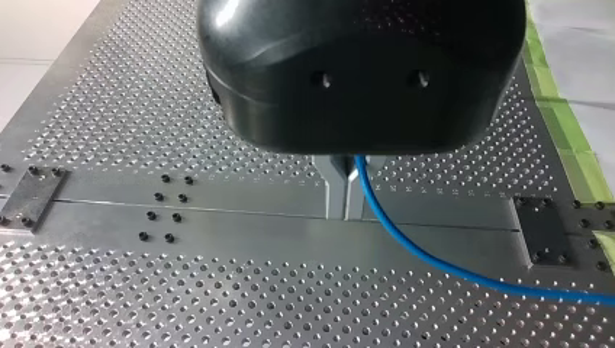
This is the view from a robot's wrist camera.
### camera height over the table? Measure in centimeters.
43.6cm

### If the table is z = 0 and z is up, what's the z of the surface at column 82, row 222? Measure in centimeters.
0.0cm

